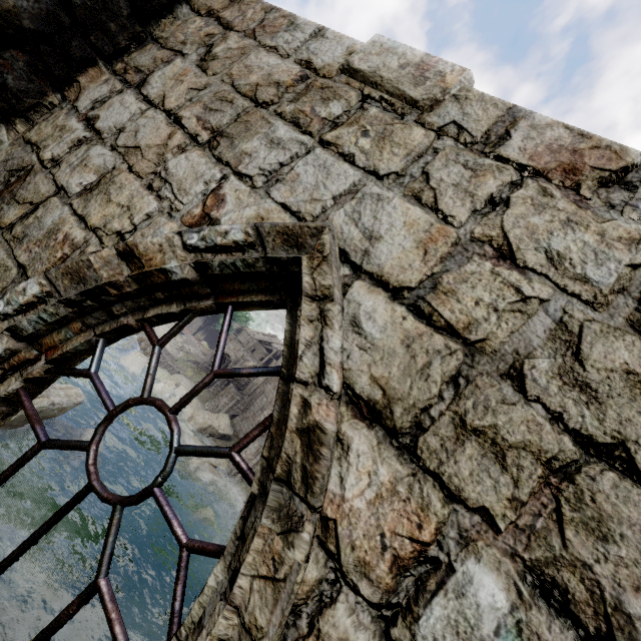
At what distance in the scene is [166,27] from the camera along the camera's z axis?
8.36ft

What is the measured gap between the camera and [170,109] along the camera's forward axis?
2.12 metres

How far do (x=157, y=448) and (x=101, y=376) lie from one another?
8.61 m

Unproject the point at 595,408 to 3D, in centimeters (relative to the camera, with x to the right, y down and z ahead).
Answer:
(89, 28, 104)

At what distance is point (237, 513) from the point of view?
24.6m

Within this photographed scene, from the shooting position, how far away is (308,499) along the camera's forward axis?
102cm

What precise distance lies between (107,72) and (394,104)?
2.28 m

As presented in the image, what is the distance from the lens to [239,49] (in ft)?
7.34

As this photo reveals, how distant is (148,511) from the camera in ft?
62.2

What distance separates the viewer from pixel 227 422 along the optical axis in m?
32.7

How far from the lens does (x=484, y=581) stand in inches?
36.4

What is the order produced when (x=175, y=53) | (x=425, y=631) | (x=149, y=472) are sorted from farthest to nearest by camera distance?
(x=149, y=472) → (x=175, y=53) → (x=425, y=631)

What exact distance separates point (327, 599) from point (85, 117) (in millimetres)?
3127

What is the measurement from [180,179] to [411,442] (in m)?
1.81

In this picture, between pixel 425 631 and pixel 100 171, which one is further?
pixel 100 171

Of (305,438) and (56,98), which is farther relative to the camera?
(56,98)

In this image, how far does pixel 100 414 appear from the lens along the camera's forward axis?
23359mm

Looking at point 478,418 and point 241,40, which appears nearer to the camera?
point 478,418

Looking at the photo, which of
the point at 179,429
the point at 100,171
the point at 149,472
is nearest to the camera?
the point at 179,429

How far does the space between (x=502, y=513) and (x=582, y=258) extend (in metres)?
0.97

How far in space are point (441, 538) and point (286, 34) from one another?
117 inches

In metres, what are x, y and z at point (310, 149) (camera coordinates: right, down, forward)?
(-0.05, -0.92, 1.73)

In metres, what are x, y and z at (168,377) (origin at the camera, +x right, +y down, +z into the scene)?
(-16.79, 6.26, 35.47)
